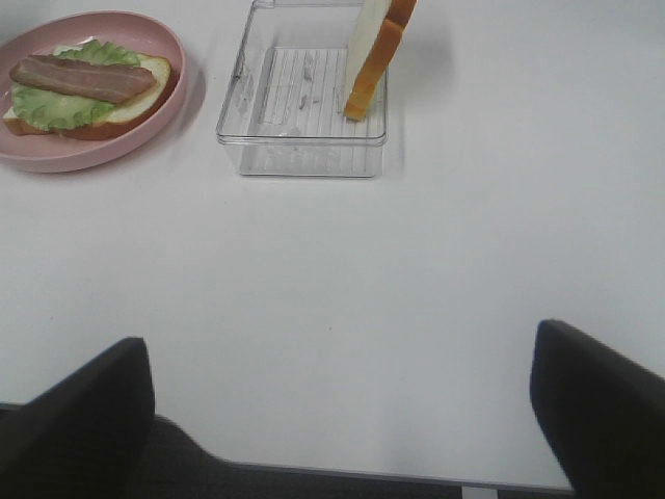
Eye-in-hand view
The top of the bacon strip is 4.3cm above the table.
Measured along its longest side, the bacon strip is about 12.4cm.
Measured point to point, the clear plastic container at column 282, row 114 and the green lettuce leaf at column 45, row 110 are 19.9cm apart.
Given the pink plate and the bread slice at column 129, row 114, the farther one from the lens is the pink plate.
